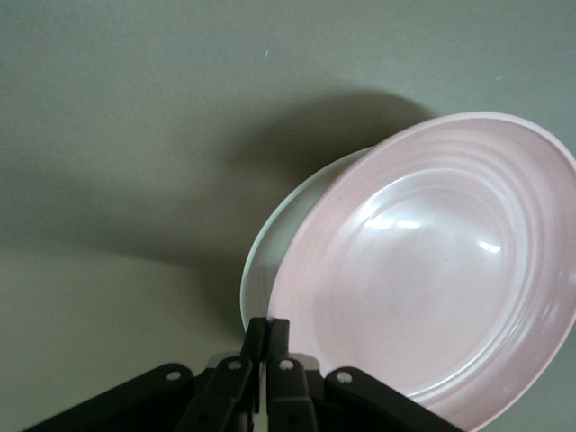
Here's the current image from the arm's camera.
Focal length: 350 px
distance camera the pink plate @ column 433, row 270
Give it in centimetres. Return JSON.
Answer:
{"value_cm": 21.0}
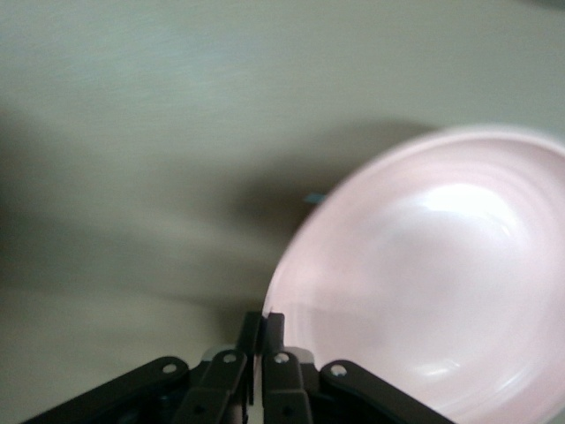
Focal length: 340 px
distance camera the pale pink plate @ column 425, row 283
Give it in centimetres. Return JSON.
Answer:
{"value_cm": 18.4}
